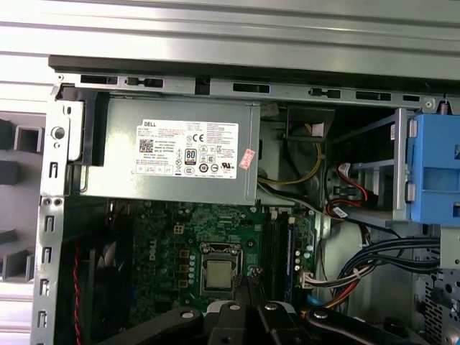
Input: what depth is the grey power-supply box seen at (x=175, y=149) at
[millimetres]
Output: I'd estimate 216 millimetres.
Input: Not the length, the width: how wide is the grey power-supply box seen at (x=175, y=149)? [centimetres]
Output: Somewhere near 7.8 centimetres.
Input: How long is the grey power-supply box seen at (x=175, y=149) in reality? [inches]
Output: Looks like 4.6 inches.
